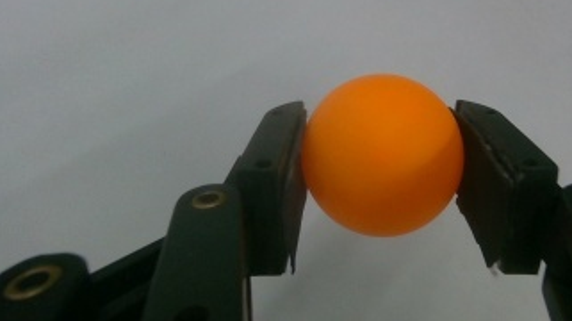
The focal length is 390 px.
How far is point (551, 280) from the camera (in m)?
0.07
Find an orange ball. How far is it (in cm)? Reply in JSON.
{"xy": [382, 141], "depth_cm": 7.1}
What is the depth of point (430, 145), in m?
0.08
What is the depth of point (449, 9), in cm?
25.8
